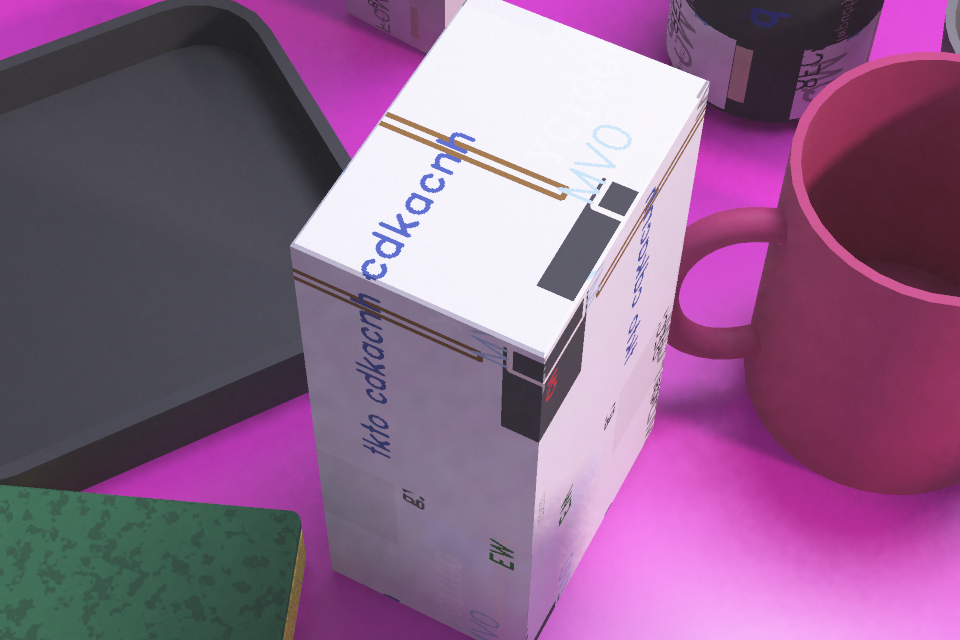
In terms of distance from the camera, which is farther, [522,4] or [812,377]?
[522,4]

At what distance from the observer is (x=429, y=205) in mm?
436

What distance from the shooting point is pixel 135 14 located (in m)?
0.660

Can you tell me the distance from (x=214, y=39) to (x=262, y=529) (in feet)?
0.687

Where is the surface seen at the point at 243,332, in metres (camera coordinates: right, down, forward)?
(-0.076, 0.004, 0.612)

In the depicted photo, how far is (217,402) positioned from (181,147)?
0.114 m

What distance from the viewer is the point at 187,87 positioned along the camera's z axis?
2.194ft

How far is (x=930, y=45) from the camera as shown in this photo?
0.686m

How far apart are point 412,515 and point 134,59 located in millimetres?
241

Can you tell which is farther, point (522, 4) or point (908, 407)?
point (522, 4)

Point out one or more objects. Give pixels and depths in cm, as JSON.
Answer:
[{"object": "box", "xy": [495, 313], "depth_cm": 41.9}]

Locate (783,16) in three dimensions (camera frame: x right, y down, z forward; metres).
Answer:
(0.098, -0.098, 0.614)

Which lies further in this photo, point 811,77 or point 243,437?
point 811,77

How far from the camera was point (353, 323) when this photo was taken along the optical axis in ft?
1.455

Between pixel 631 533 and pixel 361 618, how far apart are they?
8.6 cm

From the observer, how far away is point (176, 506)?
1.805 feet

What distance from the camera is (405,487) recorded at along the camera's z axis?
499 mm

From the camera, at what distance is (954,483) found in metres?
0.585
